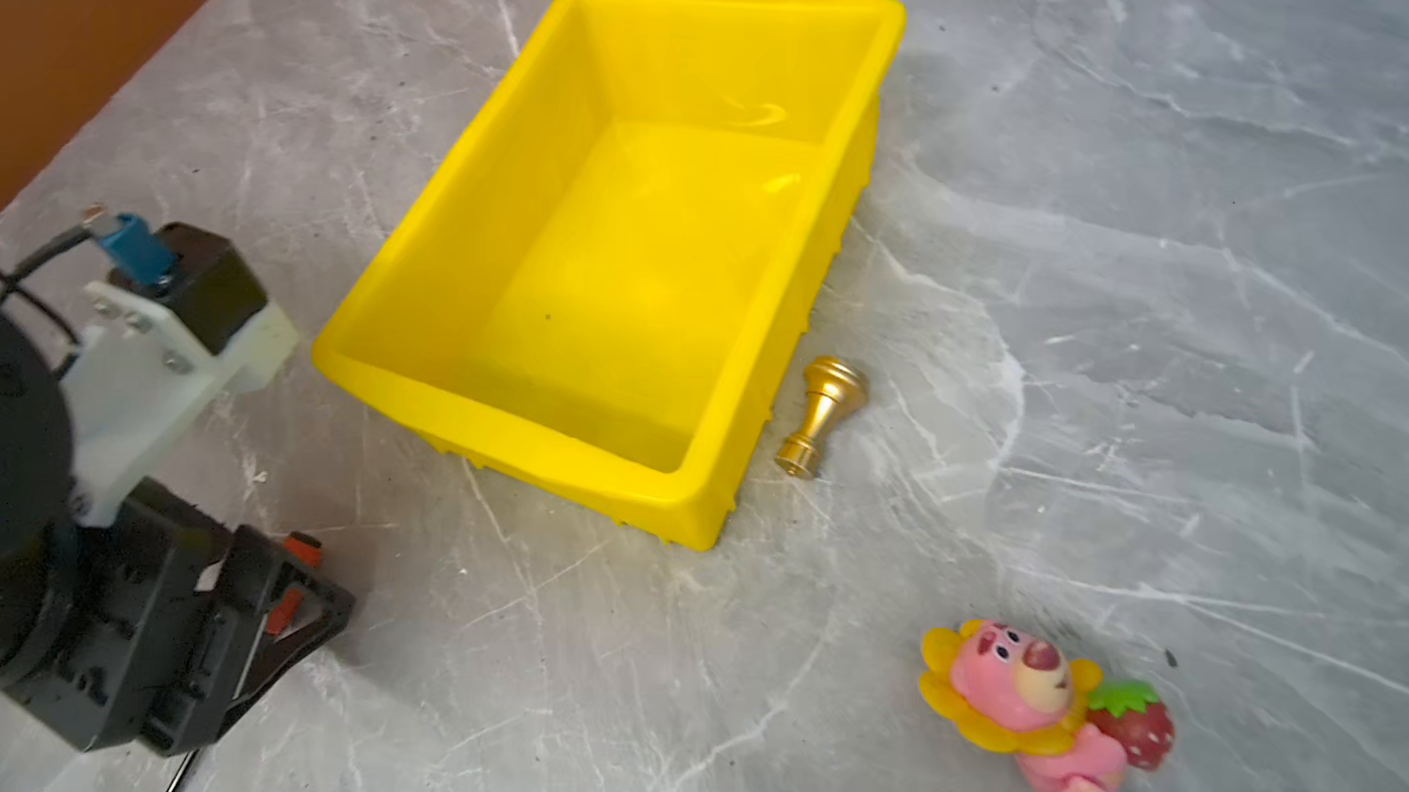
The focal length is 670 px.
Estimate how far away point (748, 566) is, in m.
0.275
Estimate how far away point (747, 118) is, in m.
0.371
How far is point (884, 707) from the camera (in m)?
0.242
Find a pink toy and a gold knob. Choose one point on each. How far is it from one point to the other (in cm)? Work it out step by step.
Pink toy: at (1031, 707), depth ~ 19.9 cm
Gold knob: at (823, 413), depth ~ 27.8 cm
Difference across the image ~ 9.6 cm
Depth difference = 27.8 - 19.9 = 7.9 cm
Distance = sqrt(difference across the image**2 + depth difference**2) = sqrt(9.6**2 + 7.9**2) = 12.4 cm
